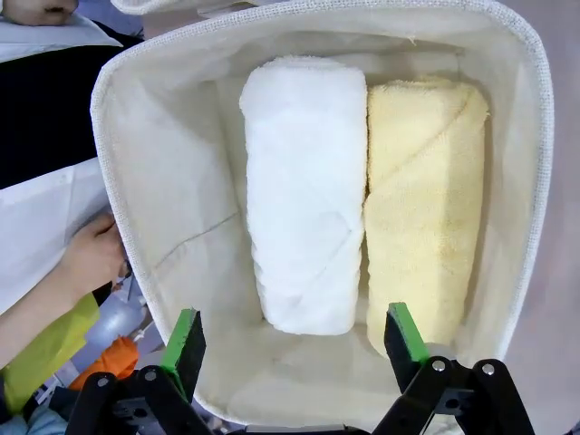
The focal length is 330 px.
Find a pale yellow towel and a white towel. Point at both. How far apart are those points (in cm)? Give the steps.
Pale yellow towel: pixel (423, 209), depth ≈ 19.2 cm
White towel: pixel (305, 191), depth ≈ 20.6 cm
Gap in the image plane ≈ 7.4 cm
Depth gap = 20.6 − 19.2 = 1.4 cm
Distance = √(gap in the image plane² + depth gap²) = √(7.4² + 1.4²) = 7.5 cm
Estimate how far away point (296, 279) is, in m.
0.239
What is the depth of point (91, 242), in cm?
37.7
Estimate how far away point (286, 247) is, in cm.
22.9
